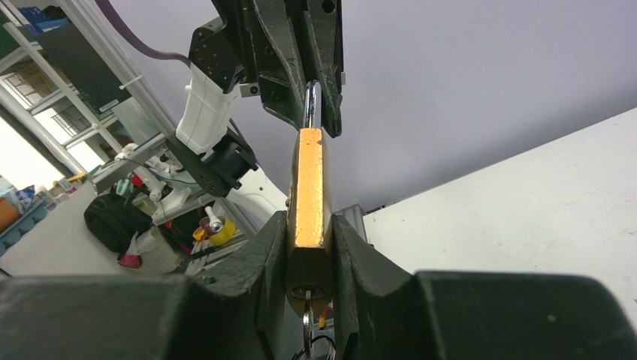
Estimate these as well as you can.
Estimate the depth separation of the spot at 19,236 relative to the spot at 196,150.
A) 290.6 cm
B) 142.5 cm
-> B
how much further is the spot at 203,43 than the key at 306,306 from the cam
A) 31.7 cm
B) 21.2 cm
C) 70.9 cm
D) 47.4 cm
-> B
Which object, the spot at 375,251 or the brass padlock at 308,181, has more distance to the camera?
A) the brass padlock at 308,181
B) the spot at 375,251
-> A
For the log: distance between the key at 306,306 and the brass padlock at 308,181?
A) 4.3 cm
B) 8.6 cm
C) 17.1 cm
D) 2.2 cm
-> A
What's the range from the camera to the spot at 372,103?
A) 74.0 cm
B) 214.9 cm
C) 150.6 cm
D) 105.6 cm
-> A
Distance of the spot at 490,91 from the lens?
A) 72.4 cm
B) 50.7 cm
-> A
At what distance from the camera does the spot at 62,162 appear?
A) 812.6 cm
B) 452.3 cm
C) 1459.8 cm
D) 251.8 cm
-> D
